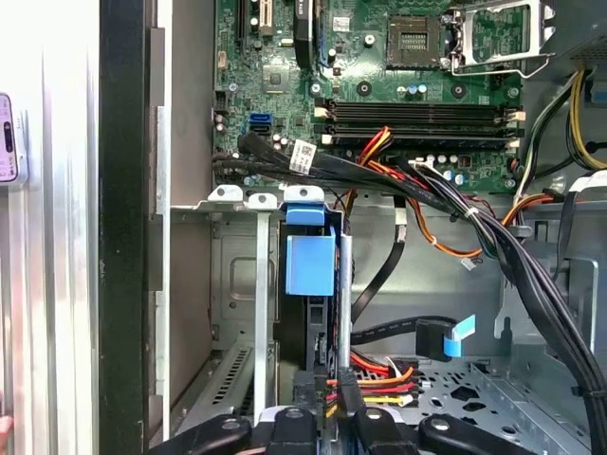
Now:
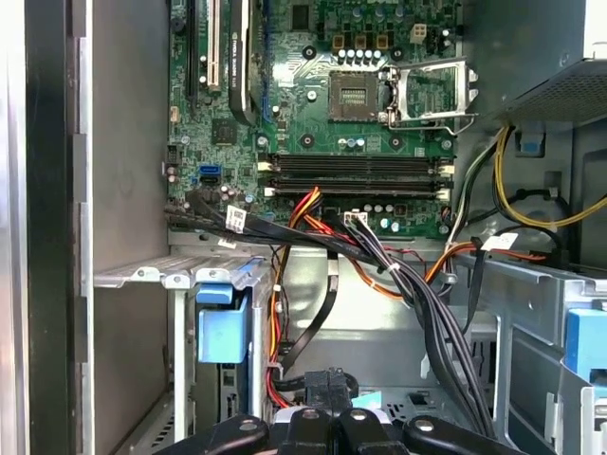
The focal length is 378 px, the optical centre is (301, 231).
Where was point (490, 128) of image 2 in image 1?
[560, 75]
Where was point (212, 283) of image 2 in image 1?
[302, 204]
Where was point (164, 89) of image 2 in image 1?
[210, 34]
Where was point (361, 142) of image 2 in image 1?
[423, 89]
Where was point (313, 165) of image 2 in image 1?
[371, 113]
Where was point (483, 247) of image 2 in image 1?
[572, 190]
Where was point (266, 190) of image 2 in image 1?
[324, 136]
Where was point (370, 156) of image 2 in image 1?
[432, 104]
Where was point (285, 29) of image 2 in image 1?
out of view
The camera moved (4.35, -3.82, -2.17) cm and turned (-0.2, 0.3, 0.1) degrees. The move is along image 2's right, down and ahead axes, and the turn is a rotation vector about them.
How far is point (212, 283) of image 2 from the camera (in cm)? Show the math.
In image 1: (302, 204)
Lens distortion: small
Corrected for the turn = (302, 204) rotated by (0.2, -0.3, -0.1) degrees = (300, 203)
Parallax in x = 300 − 212 = 88 px
Pixels from centre = 300 − 301 = -1 px
Depth = (focal length × move right − pixels from centre × move ahead) / parallax = (378 × 4.35 − (-1) × (-2.17)) / 88 = (1644.3 − 2.17) / 88 = 1642.13 / 88 = 18.7 cm
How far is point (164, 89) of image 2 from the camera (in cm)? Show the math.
In image 1: (210, 34)
Lens distortion: small
Corrected for the turn = (210, 34) rotated by (0.2, -0.3, -0.1) degrees = (207, 32)
Parallax in y = 32 − 89 = -57 px
Pixels from centre = 32 − 231 = -199 px
Depth = (focal length × move down − pixels from centre × move ahead) / parallax = (378 × (-3.82) − (-199) × (-2.17)) / (-57) = (-1443.96 − 431.83) / (-57) = -1875.79 / (-57) = 32.9 cm
